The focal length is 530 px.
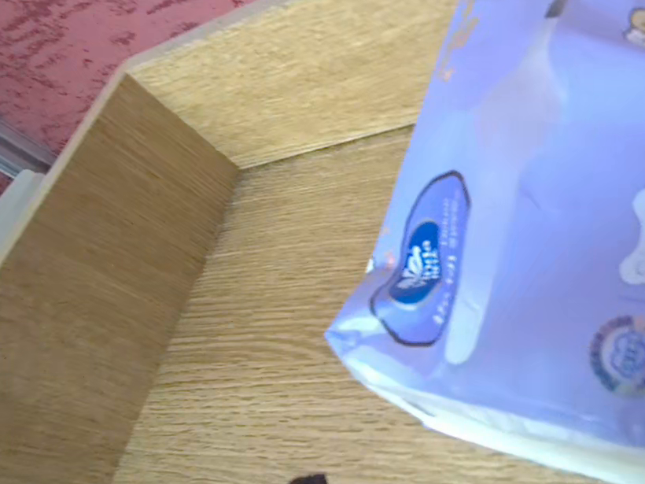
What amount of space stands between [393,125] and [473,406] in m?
0.177

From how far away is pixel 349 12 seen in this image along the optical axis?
219 millimetres

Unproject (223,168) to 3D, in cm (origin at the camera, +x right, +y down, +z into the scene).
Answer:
(-5.2, -4.1, 33.6)

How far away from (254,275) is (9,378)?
0.096 meters

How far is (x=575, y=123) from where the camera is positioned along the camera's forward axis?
0.382 feet

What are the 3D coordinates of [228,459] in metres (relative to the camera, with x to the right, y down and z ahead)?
(-0.032, 0.079, 0.235)

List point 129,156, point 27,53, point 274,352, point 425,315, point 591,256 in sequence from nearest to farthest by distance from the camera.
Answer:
point 591,256 → point 425,315 → point 274,352 → point 129,156 → point 27,53

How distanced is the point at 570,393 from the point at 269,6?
19.7cm

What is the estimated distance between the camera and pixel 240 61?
0.266m

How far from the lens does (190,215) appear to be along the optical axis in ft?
1.044

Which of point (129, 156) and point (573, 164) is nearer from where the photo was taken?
point (573, 164)

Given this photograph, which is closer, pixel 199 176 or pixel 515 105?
pixel 515 105

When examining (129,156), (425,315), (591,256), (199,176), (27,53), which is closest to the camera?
(591,256)

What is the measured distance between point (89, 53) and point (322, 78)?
1.057ft

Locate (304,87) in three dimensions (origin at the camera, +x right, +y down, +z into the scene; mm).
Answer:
(-6, -70, 265)

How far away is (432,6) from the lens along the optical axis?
0.202 m

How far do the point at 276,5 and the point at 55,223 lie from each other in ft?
0.424

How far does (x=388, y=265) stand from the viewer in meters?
0.150

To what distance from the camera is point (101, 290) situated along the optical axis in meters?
0.282

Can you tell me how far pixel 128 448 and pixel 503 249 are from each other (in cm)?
22.0

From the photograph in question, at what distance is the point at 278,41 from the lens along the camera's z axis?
246 mm

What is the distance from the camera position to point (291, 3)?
0.746ft
